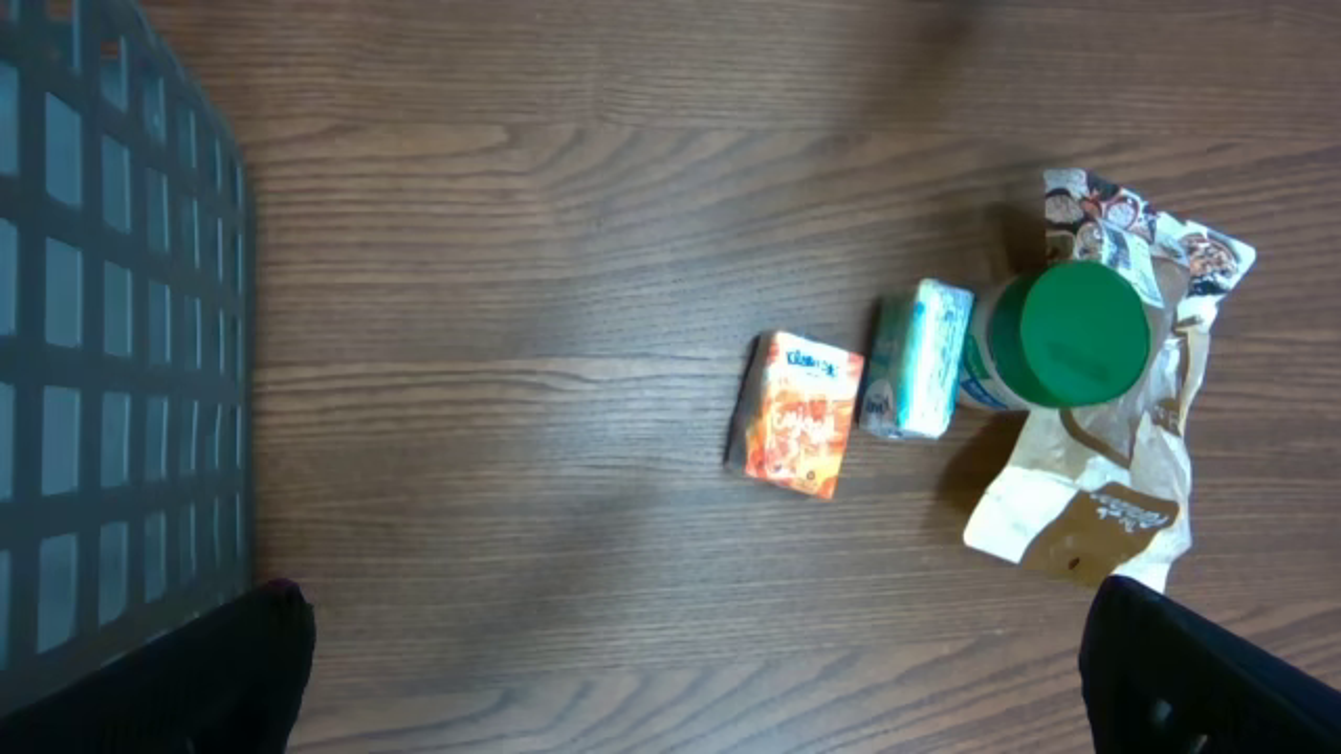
> Of two statements, 'the round green lid is left of the centre' and 'the round green lid is right of the centre', which is false, the second or the first?
The first.
> Would the round green lid be in the half of this photo touching the neighbouring image if the neighbour went on the left?
No.
